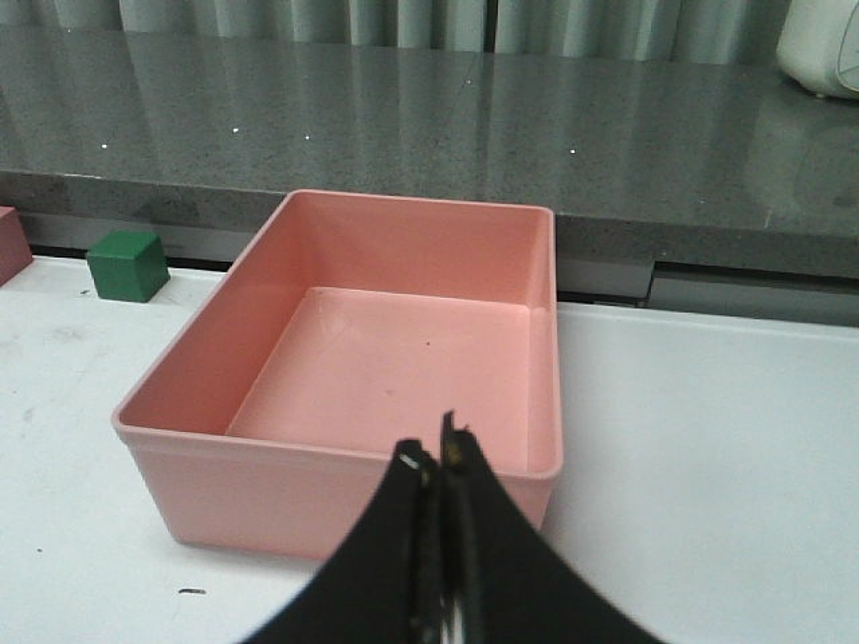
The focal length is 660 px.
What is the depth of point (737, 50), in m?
1.07
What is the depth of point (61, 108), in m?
0.81
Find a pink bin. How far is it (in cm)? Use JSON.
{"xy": [371, 314], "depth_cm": 60.8}
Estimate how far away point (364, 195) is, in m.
0.59
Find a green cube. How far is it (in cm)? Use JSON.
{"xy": [126, 262], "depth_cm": 60.4}
